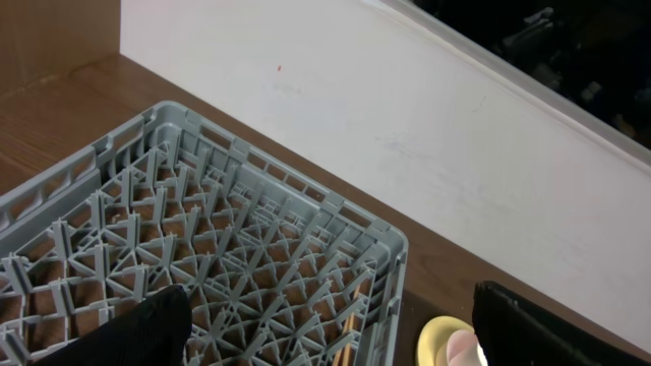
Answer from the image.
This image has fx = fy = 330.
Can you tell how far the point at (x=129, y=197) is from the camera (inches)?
approximately 19.9 inches
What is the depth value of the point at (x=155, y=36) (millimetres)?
approximately 690 millimetres
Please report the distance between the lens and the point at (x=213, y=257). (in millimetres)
approximately 499 millimetres
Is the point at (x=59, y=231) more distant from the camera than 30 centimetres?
yes
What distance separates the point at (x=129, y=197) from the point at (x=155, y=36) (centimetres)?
approximately 38.4 centimetres
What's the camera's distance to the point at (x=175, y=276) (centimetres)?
approximately 46.5 centimetres
